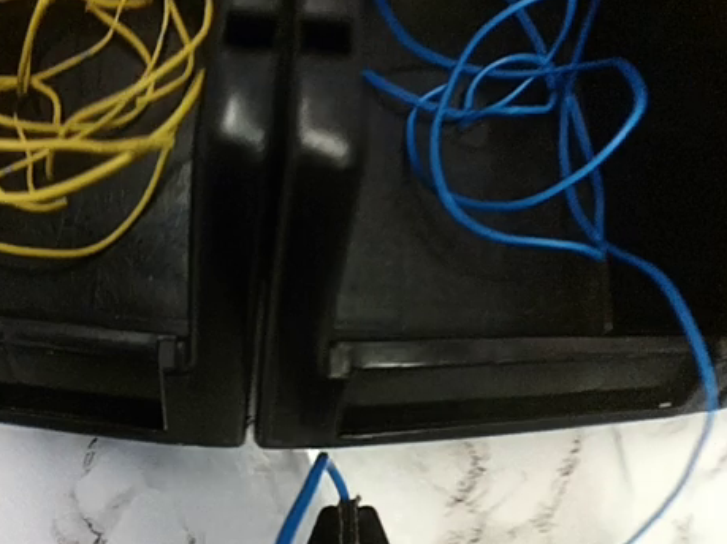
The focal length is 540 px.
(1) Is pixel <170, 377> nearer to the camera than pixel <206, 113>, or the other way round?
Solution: Pixel <206, 113>
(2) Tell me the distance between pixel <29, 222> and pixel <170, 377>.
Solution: ~74 mm
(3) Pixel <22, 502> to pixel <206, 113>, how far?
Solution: ~114 mm
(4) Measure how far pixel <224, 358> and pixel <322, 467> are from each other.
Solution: ~63 mm
